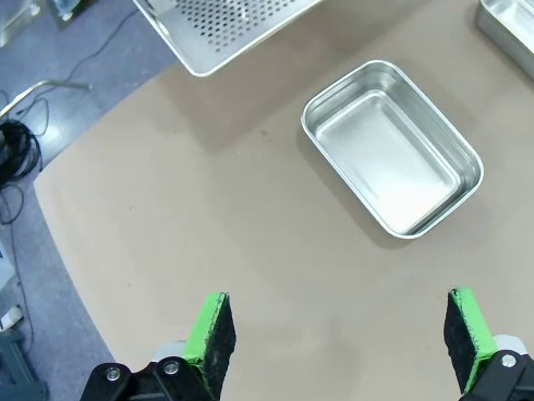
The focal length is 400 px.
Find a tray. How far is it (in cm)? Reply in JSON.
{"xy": [405, 161], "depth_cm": 44.8}
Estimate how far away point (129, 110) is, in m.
0.483
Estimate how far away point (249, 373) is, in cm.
40.0
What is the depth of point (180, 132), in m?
0.470
